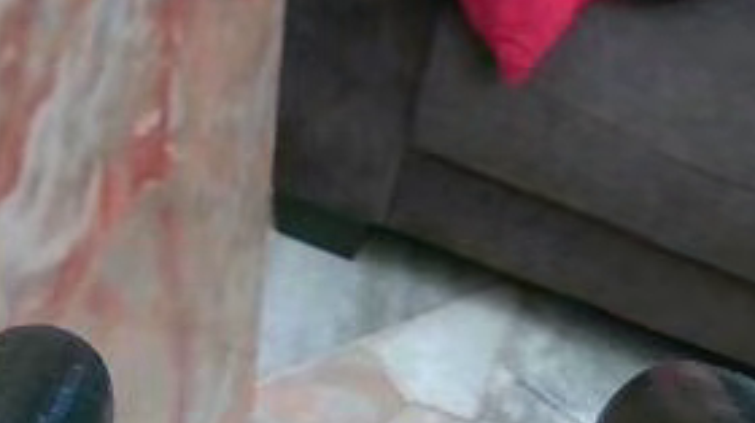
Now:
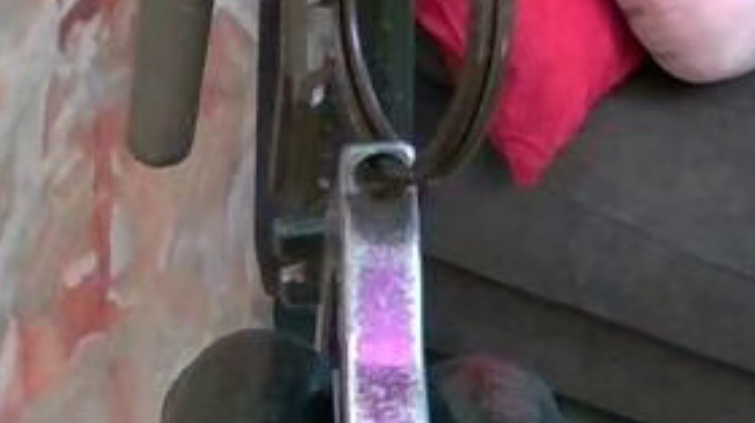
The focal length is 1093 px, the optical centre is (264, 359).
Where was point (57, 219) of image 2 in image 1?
[134, 78]
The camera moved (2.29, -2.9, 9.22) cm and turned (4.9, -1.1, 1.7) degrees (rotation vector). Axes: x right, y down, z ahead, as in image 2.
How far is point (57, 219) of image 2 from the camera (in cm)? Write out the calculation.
Match in image 1: (134, 78)
Lens distortion: small
Without the rotation = (134, 78) rotated by (-4.9, 1.1, -1.7) degrees = (151, 180)
Parallax in x = 151 − 57 = 94 px
Pixels from centre = 151 − 264 = -113 px
Depth = (focal length × move right − pixels from centre × move ahead) / parallax = (1093 × 2.29 − (-113) × 9.22) / 94 = (2502.97 − (-1041.86)) / 94 = 3544.83 / 94 = 37.7 cm
